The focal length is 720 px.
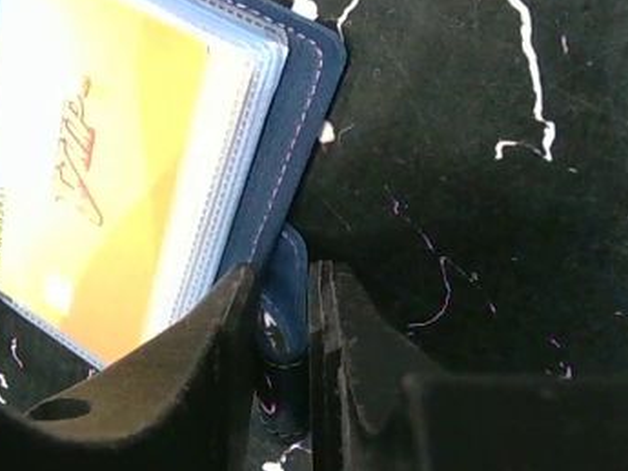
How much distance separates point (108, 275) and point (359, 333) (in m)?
0.085

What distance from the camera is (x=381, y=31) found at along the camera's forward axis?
12.9 centimetres

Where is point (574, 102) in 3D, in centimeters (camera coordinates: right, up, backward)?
(4.4, 2.2, -11.9)

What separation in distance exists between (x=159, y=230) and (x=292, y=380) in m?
0.046

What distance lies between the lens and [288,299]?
15.6cm

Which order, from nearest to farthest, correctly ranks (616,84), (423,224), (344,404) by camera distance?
(344,404)
(616,84)
(423,224)

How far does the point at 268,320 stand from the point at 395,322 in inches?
1.14

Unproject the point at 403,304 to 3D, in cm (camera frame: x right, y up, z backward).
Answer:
(1.8, -1.4, -14.8)

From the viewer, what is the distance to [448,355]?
0.485 ft

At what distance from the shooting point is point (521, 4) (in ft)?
0.384

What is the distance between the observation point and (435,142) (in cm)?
13.2

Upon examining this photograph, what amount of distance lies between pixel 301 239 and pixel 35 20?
0.073 meters

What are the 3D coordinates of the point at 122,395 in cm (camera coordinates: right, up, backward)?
(-2.1, -1.7, -7.9)

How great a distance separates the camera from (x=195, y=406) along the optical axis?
0.077 m

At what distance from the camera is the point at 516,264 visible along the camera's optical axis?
134mm

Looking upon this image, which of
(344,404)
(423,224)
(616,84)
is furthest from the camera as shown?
(423,224)

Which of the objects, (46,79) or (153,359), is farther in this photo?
(46,79)

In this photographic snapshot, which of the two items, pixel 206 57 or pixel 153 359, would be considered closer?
pixel 153 359

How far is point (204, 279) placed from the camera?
0.509ft

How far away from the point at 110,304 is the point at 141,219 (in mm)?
26

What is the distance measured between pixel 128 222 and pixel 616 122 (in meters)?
0.101

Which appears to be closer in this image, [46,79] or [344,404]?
[344,404]

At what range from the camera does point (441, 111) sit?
130 millimetres
